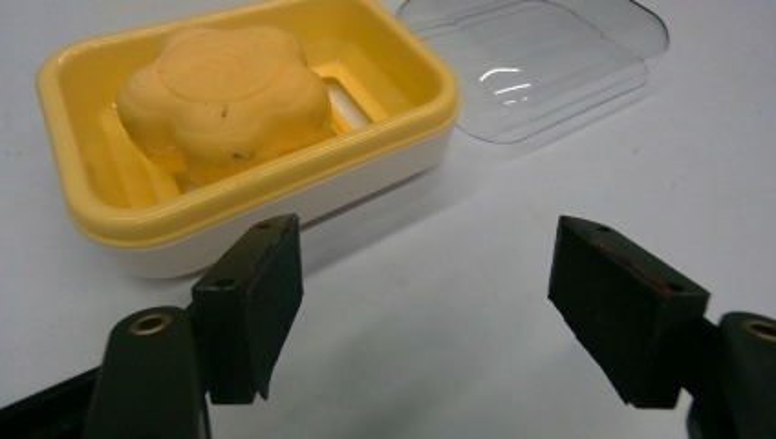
The orange flower-shaped soap near (224, 97) width?
1. 0.030 metres 2. 0.059 metres
2. 0.059 metres
Camera distance of the yellow soap dish near (403, 138)?
1. 0.132 metres 2. 0.199 metres
1. 0.132 metres
